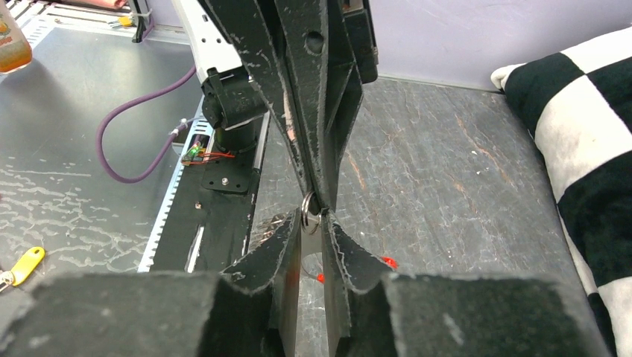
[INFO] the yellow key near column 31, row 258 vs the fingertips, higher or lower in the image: Lower
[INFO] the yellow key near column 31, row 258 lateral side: Left
